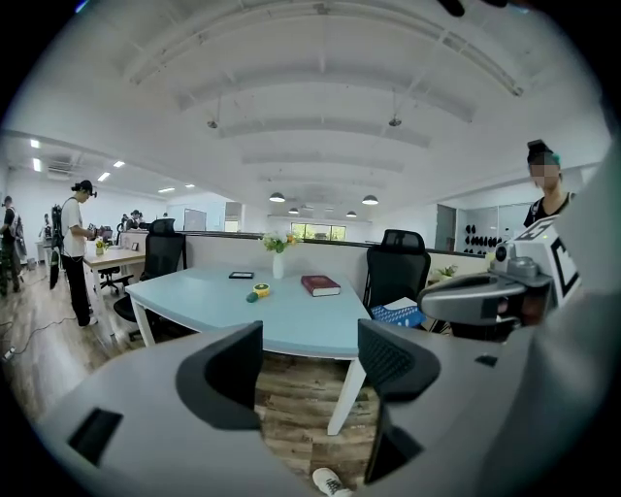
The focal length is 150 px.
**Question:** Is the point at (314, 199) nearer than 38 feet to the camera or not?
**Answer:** Yes

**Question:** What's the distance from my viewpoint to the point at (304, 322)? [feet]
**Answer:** 1.6 feet

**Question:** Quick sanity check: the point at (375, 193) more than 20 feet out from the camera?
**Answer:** No

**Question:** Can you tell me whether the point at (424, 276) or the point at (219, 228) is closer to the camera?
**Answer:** The point at (424, 276)

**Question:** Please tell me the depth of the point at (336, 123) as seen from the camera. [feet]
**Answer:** 9.0 feet

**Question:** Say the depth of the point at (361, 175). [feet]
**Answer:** 14.9 feet

